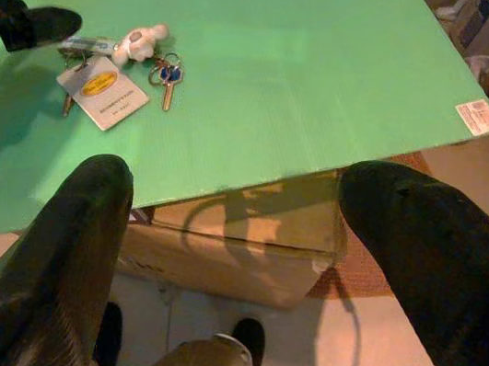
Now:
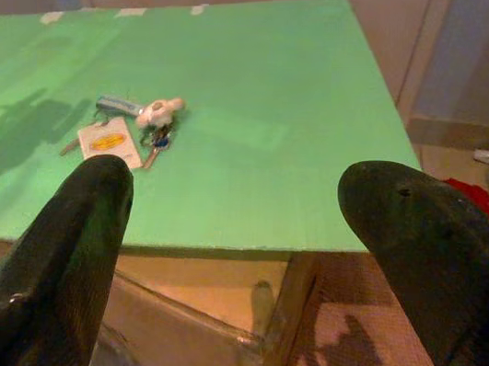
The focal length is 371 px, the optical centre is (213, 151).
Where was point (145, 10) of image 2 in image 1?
out of view
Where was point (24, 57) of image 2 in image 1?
out of view
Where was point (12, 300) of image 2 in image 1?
on the gripper
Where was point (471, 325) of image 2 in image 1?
on the gripper
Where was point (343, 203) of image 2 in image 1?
on the gripper
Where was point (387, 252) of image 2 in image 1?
on the gripper
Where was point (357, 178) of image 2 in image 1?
on the gripper
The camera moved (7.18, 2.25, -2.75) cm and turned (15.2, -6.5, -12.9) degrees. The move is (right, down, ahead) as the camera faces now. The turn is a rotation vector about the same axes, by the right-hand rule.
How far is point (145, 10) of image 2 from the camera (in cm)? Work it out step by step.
Same point in image 1: out of view, so can't triangulate
Estimated depth: about 62.9 cm
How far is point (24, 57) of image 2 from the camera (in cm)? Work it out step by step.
Same point in image 1: out of view, so can't triangulate
Estimated depth: about 53.6 cm
